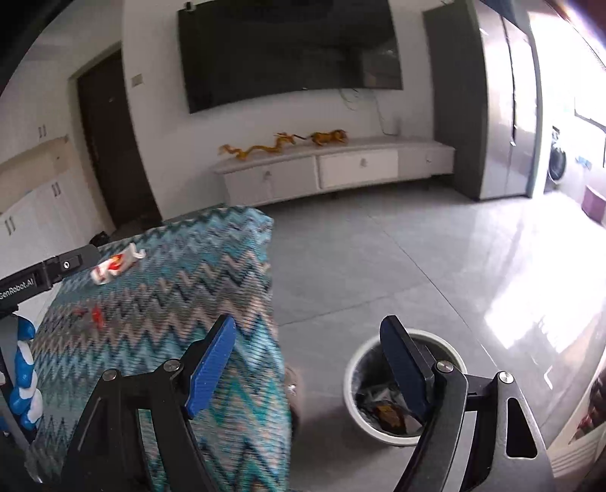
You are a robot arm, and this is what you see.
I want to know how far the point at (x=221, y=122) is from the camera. 52.3 inches.
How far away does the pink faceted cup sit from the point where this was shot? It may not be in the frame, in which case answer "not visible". not visible
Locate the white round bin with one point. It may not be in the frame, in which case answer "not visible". (x=354, y=382)
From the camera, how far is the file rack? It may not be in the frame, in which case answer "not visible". not visible
